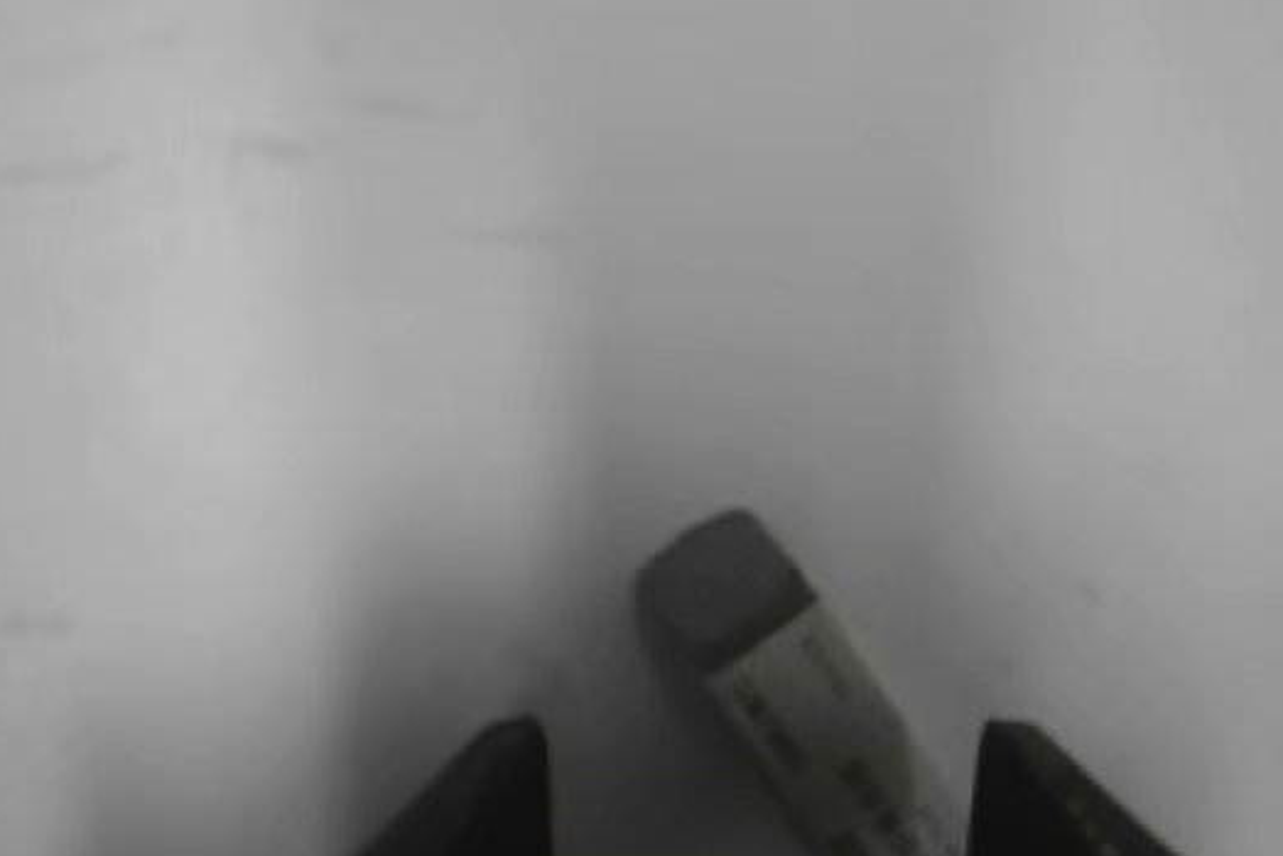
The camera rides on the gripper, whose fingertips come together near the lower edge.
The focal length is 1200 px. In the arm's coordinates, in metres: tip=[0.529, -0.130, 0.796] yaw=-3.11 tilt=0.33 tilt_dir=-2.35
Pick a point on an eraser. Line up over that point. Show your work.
Eraser: at (813, 754)
Going straight down, the gripper lands at: (711, 758)
Offset right in the image ≈ 0.008 m
Offset up in the image ≈ 0.005 m
Image right, in the arm's axes = (cos(yaw), sin(yaw)) = (cos(-3.11), sin(-3.11)) = (-1.000, -0.032)
Image up, in the arm's axes = (-sin(yaw), cos(yaw)) = (0.032, -1.000)
Move = offset right · image right + offset up · image up = 0.008 · (-1.000, -0.032) + 0.005 · (0.032, -1.000) = (-0.008, -0.005) m
New position = tip + move = (0.529, -0.130) + (-0.008, -0.005) = (0.521, -0.135) m
Length of the move = √((-0.008)² + (-0.005)²) = 0.009 m
Lined up before the move (within 0.02 m)? 0.009 < 0.02, so yes
